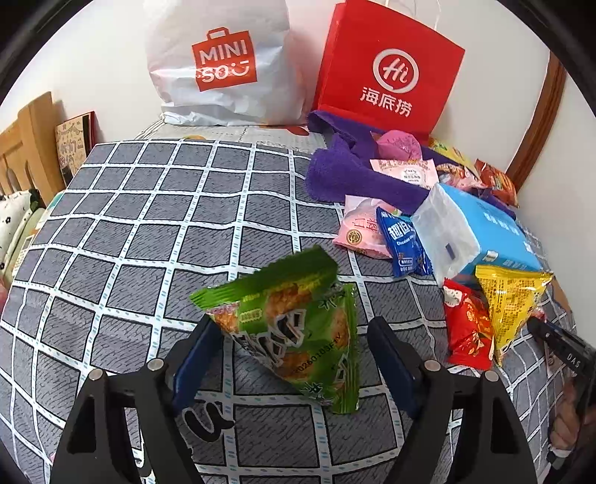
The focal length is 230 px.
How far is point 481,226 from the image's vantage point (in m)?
0.139

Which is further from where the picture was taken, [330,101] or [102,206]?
[330,101]

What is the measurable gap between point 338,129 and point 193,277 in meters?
0.260

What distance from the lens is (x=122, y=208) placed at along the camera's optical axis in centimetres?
15.3

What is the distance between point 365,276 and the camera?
6.16 inches

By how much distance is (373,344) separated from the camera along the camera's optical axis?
99mm

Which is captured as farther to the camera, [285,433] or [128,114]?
[128,114]

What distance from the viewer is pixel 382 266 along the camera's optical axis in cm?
16.6

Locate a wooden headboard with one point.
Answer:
(30, 142)

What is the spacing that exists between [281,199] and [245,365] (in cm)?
13.5

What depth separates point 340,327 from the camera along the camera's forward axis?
3.31 inches

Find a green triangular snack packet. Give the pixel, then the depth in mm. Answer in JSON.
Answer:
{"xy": [294, 320], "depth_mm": 79}

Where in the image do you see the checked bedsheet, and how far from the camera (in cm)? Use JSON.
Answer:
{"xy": [149, 223], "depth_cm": 14.9}

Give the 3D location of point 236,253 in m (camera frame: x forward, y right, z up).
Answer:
(0.147, -0.037, 0.003)

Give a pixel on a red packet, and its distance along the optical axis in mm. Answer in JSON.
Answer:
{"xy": [468, 328], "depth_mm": 120}

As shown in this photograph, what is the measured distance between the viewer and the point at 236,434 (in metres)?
0.079

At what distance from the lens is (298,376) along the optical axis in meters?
0.085

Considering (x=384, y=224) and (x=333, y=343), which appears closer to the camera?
(x=333, y=343)

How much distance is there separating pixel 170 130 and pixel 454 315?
16.34 inches

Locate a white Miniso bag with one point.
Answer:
[220, 63]

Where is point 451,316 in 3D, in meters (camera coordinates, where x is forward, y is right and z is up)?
(0.137, 0.117, -0.043)

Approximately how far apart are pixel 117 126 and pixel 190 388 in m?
0.653
